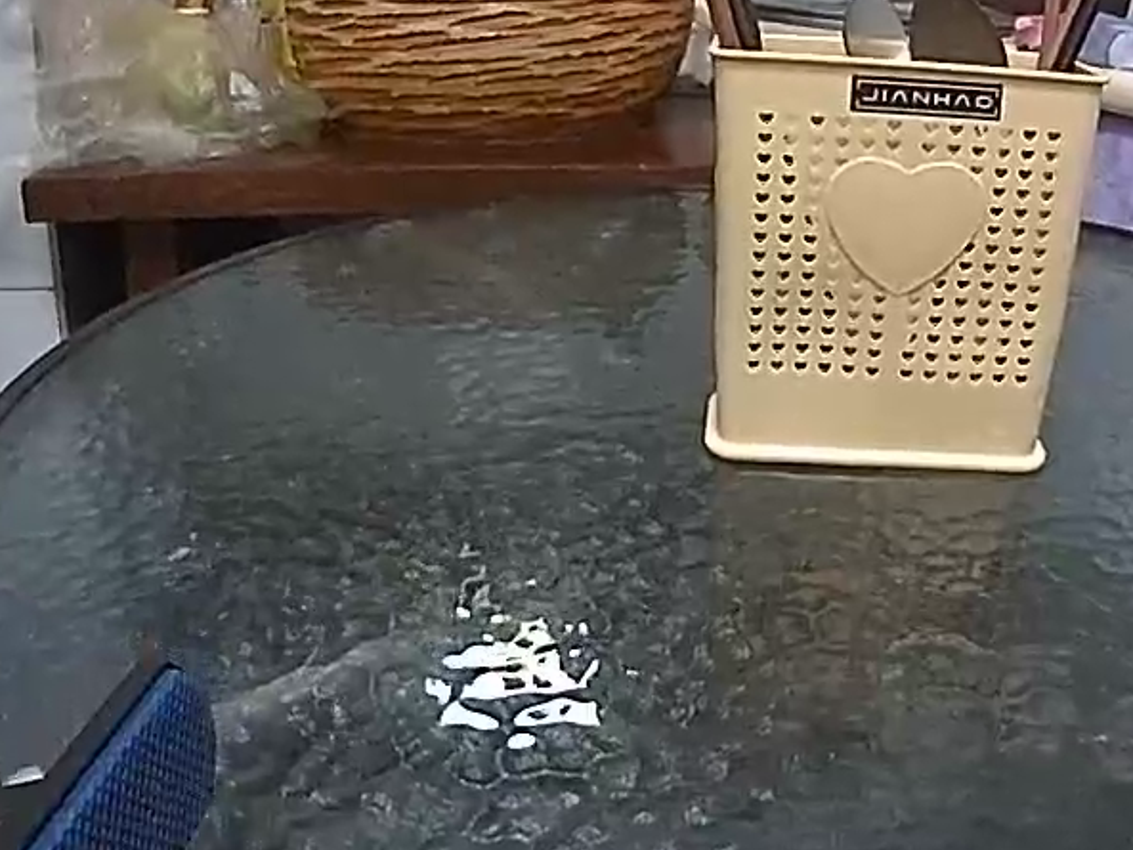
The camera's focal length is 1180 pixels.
Checking the woven-look basin near (428, 41) against the beige perforated utensil holder near (897, 214), the one with less depth is the beige perforated utensil holder.
The beige perforated utensil holder near (897, 214) is roughly 13.1 centimetres across.
